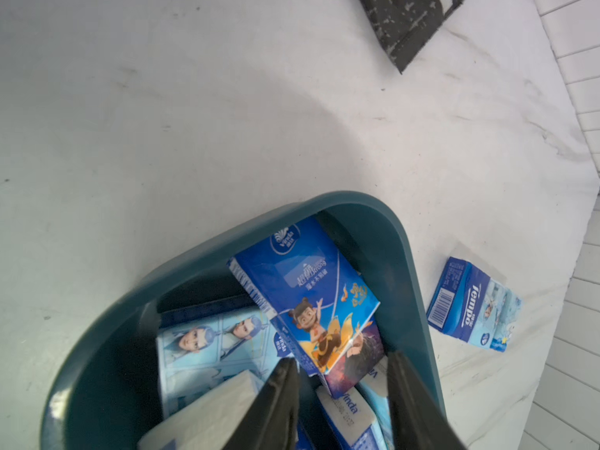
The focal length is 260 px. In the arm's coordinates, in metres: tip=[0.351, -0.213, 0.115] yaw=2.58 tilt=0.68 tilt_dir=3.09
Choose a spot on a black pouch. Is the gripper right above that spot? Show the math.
Black pouch: at (407, 8)
Going straight down, the gripper lands at: (280, 309)
Gap right in the picture ≈ 0.118 m
Gap up in the picture ≈ 0.177 m
Picture right, in the arm's axes = (cos(yaw), sin(yaw)) = (cos(2.58), sin(2.58)) = (-0.846, 0.533)
Picture up, in the arm's axes = (-sin(yaw), cos(yaw)) = (-0.533, -0.846)
Move = gap right × picture right + gap up × picture up = 0.118 × (-0.846, 0.533) + 0.177 × (-0.533, -0.846) = (-0.194, -0.087) m
New position = tip + move = (0.351, -0.213) + (-0.194, -0.087) = (0.157, -0.300) m
Length of the move = √((-0.194)² + (-0.087)²) = 0.213 m
Lined up (within 0.02 m)? 0.213 ≥ 0.02, so no
